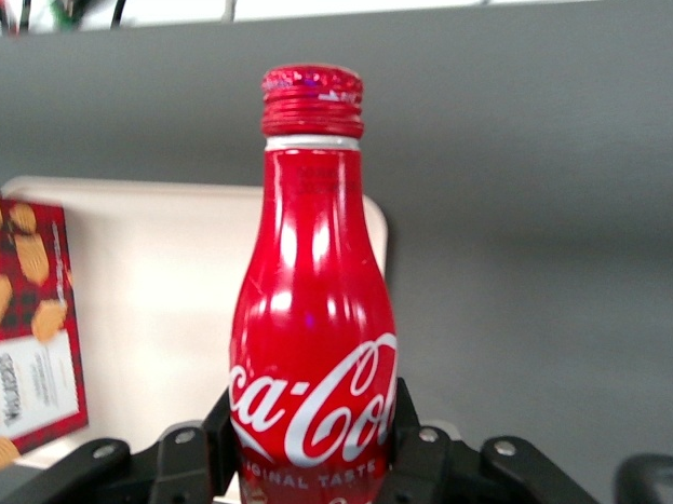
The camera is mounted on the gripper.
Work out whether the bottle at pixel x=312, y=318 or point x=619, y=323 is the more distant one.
Point x=619, y=323.

